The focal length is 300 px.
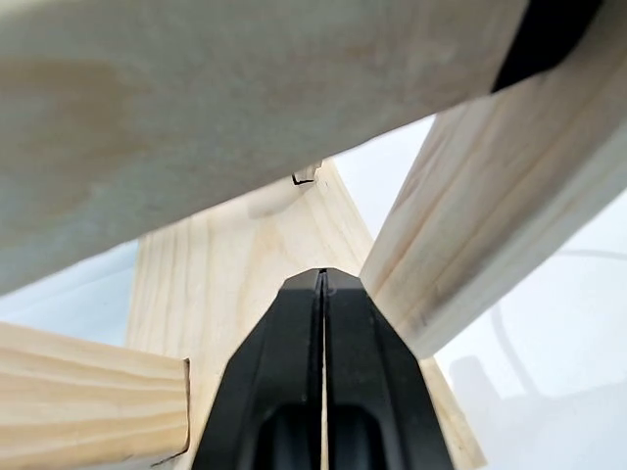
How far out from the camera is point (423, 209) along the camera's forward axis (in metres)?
0.093

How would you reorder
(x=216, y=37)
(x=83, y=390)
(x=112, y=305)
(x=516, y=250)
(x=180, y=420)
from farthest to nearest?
(x=112, y=305)
(x=180, y=420)
(x=83, y=390)
(x=516, y=250)
(x=216, y=37)

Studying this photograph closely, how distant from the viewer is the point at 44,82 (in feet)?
0.149

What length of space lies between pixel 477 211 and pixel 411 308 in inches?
1.91

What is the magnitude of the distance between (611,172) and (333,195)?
7.09 inches

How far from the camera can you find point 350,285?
83 millimetres

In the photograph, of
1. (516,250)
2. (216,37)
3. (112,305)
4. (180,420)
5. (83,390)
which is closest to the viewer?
(216,37)

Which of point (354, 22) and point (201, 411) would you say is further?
point (201, 411)

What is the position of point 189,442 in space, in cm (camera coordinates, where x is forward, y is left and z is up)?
(13.8, 6.1, -8.6)

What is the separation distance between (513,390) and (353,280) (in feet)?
0.353

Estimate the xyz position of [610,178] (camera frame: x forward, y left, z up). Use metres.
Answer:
(0.065, -0.064, 0.017)

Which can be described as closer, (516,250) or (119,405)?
(516,250)

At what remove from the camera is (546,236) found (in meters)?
0.077

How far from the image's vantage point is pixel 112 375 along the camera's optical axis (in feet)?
0.395

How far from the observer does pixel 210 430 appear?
0.054 m

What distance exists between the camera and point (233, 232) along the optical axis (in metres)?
0.219

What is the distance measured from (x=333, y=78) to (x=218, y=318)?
15.4cm

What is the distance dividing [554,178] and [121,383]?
16.0cm

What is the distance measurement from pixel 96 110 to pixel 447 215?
0.274 feet

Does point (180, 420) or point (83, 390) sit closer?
point (83, 390)

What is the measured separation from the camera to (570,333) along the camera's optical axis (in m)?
0.150

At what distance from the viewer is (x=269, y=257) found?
7.94 inches

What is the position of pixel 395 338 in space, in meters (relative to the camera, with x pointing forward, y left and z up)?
(0.066, -0.017, -0.018)
